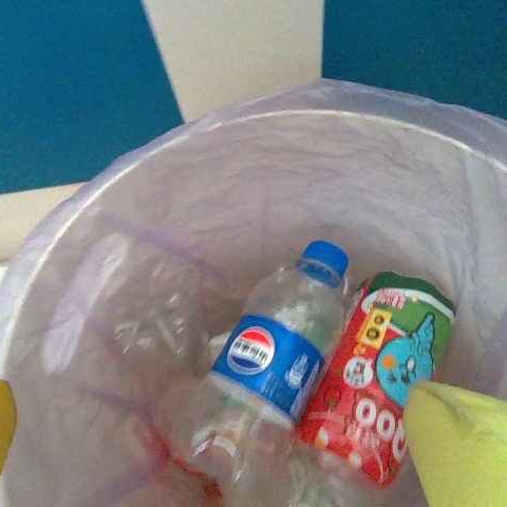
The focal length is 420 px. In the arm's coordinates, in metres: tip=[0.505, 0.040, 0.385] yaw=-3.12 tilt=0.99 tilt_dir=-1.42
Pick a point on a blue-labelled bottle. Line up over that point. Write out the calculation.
Blue-labelled bottle: pixel (275, 359)
Going straight down, the gripper lands at: (261, 449)
Error right in the picture: about 0.011 m
Error up in the picture: about 0.045 m
Picture right, in the arm's axes = (cos(yaw), sin(yaw)) = (cos(-3.12), sin(-3.12)) = (-1.000, -0.022)
Picture up, in the arm's axes = (-sin(yaw), cos(yaw)) = (0.022, -1.000)
Move = error right * picture right + error up * picture up = 0.011 * (-1.000, -0.022) + 0.045 * (0.022, -1.000) = (-0.010, -0.045) m
Target = tip + move = (0.505, 0.040) + (-0.010, -0.045) = (0.495, -0.005) m
Distance to move = sqrt((-0.010)^2 + (-0.045)^2) = 0.046 m
Lined up before moving (within 0.02 m)? 0.046 >= 0.02, so no
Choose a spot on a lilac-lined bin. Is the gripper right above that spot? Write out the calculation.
Lilac-lined bin: pixel (132, 201)
Going straight down, the gripper lands at: (261, 449)
Error right in the picture: about -0.062 m
Error up in the picture: about 0.127 m
Picture right, in the arm's axes = (cos(yaw), sin(yaw)) = (cos(-3.12), sin(-3.12)) = (-1.000, -0.022)
Picture up, in the arm's axes = (-sin(yaw), cos(yaw)) = (0.022, -1.000)
Move = error right * picture right + error up * picture up = -0.062 * (-1.000, -0.022) + 0.127 * (0.022, -1.000) = (0.065, -0.126) m
Target = tip + move = (0.505, 0.040) + (0.065, -0.126) = (0.570, -0.086) m
Distance to move = sqrt(0.065^2 + (-0.126)^2) = 0.142 m
Lined up (within 0.02 m)? 0.142 >= 0.02, so no
